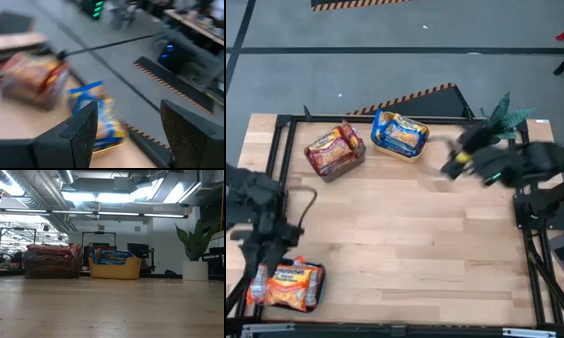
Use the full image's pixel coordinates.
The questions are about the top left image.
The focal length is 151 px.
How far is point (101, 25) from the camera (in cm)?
354.3
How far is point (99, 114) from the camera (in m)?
0.435
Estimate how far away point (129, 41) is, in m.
3.439
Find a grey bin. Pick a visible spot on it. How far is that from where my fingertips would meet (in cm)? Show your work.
Where the fingertips would meet: pixel (128, 109), depth ≈ 10.9 cm
Grey bin: pixel (33, 82), depth ≈ 45.9 cm
Ahead = object depth − fingertip depth = 45.9 − 10.9 = 35.0 cm
Right of the fingertips ≈ -25.7 cm
Down from the fingertips ≈ -2.3 cm
Straight-line distance = √(ahead² + right² + down²) = √(35.0² + (-25.7)² + (-2.3)²) = 43.5 cm
